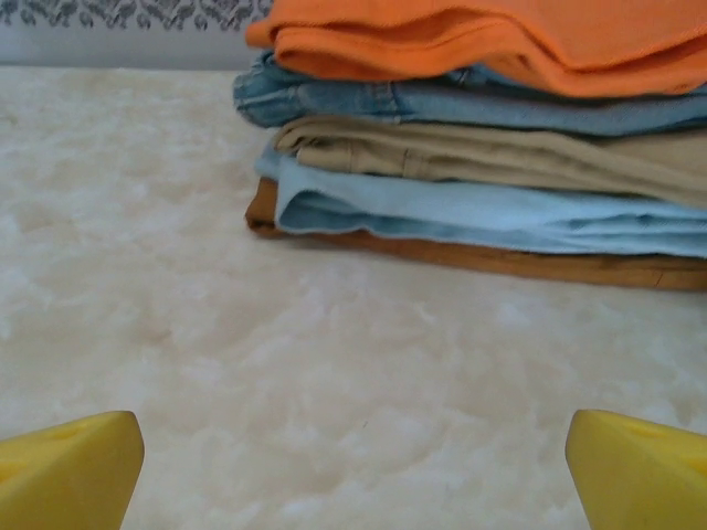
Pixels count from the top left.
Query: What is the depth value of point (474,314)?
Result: Approximately 24.8 centimeters
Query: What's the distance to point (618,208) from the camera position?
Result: Approximately 23.7 centimeters
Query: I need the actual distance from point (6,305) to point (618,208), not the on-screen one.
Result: Approximately 34.8 centimeters
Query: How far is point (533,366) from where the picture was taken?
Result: Approximately 22.5 centimeters
